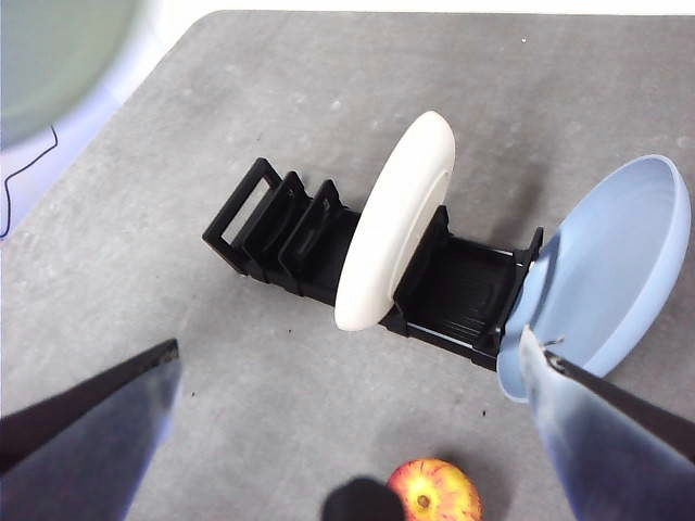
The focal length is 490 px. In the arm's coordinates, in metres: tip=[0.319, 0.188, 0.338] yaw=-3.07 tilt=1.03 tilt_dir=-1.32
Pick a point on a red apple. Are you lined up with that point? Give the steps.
Red apple: at (434, 492)
Going straight down, the gripper lands: below the picture
Gap right in the picture ≈ -0.015 m
Gap up in the picture ≈ 0.014 m
Picture right, in the arm's axes = (cos(yaw), sin(yaw)) = (cos(-3.07), sin(-3.07)) = (-0.997, -0.072)
Picture up, in the arm's axes = (-sin(yaw), cos(yaw)) = (0.072, -0.997)
Move = gap right * picture right + gap up * picture up = -0.015 * (-0.997, -0.072) + 0.014 * (0.072, -0.997) = (0.016, -0.013) m
New position = tip + move = (0.319, 0.188) + (0.016, -0.013) = (0.335, 0.175) m
Distance to move = sqrt(0.016^2 + (-0.013)^2) = 0.021 m
Lined up (within 0.02 m)? 0.021 >= 0.02, so no
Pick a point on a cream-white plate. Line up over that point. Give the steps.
Cream-white plate: at (396, 217)
Going straight down, the gripper lands: below the picture
Gap right in the picture ≈ -0.009 m
Gap up in the picture ≈ 0.162 m
Picture right, in the arm's axes = (cos(yaw), sin(yaw)) = (cos(-3.07), sin(-3.07)) = (-0.997, -0.072)
Picture up, in the arm's axes = (-sin(yaw), cos(yaw)) = (0.072, -0.997)
Move = gap right * picture right + gap up * picture up = -0.009 * (-0.997, -0.072) + 0.162 * (0.072, -0.997) = (0.021, -0.161) m
New position = tip + move = (0.319, 0.188) + (0.021, -0.161) = (0.340, 0.027) m
Distance to move = sqrt(0.021^2 + (-0.161)^2) = 0.162 m
Lined up already (within 0.02 m)? 0.162 >= 0.02, so no
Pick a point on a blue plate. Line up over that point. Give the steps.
Blue plate: at (608, 277)
Going straight down, the gripper lands: below the picture
Gap right in the picture ≈ 0.129 m
Gap up in the picture ≈ 0.143 m
Picture right, in the arm's axes = (cos(yaw), sin(yaw)) = (cos(-3.07), sin(-3.07)) = (-0.997, -0.072)
Picture up, in the arm's axes = (-sin(yaw), cos(yaw)) = (0.072, -0.997)
Move = gap right * picture right + gap up * picture up = 0.129 * (-0.997, -0.072) + 0.143 * (0.072, -0.997) = (-0.118, -0.152) m
New position = tip + move = (0.319, 0.188) + (-0.118, -0.152) = (0.201, 0.036) m
Distance to move = sqrt((-0.118)^2 + (-0.152)^2) = 0.192 m
Lined up already (within 0.02 m)? 0.192 >= 0.02, so no
